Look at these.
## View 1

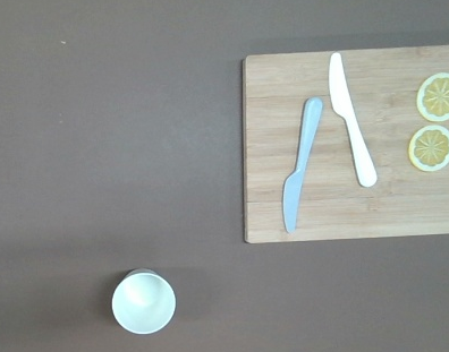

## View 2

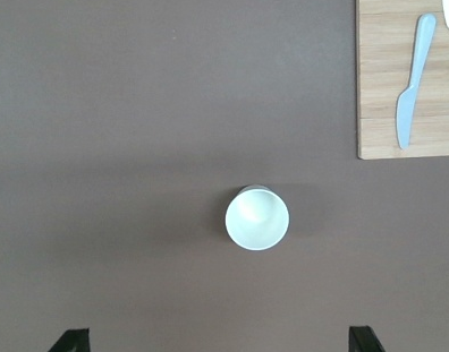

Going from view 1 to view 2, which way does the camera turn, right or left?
left
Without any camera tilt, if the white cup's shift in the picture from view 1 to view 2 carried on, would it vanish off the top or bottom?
top
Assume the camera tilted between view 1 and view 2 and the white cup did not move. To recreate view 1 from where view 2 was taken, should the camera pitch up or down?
up
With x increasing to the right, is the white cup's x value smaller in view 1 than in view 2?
yes
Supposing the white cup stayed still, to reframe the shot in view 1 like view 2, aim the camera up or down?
down
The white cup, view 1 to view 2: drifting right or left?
right
